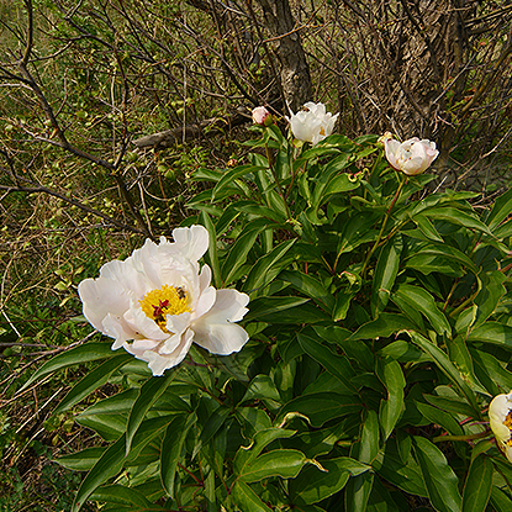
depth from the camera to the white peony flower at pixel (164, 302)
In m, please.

0.362

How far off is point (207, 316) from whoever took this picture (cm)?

35.5

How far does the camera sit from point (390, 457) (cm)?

40.6

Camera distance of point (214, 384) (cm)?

40.7

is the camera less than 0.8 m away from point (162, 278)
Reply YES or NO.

YES

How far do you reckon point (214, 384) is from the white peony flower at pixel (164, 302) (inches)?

3.4

